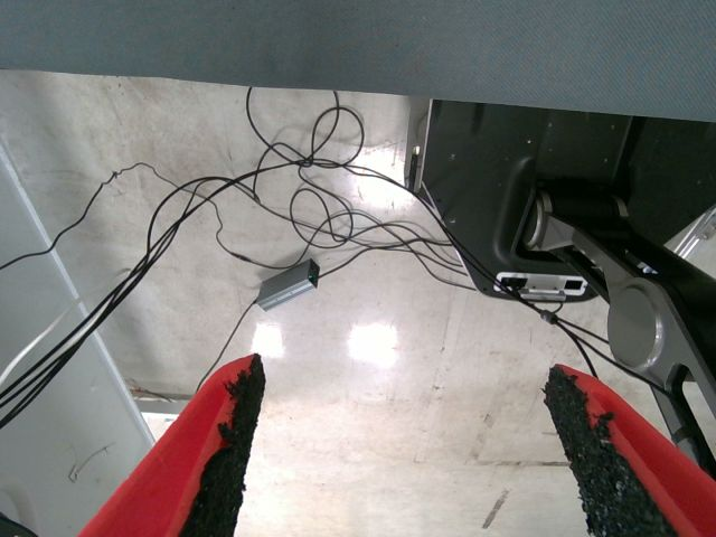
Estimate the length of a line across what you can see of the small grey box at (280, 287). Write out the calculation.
Physical span ≈ 22.1 cm
Opposite edges: (256, 299), (319, 270)
Apparent span = sqrt((319 - 256)^2 + (299 - 270)^2) = 69 px
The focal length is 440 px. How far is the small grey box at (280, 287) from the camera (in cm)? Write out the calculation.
Distance = focal length * physical span / apparent span = 440 * 22.1 / 69 = 140.9 cm
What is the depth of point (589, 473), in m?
0.08
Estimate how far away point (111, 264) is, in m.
1.42
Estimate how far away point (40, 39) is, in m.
0.18
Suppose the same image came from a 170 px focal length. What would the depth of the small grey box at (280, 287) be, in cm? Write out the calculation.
Distance = focal length * physical span / apparent span = 170 * 22.1 / 69 = 54.4 cm
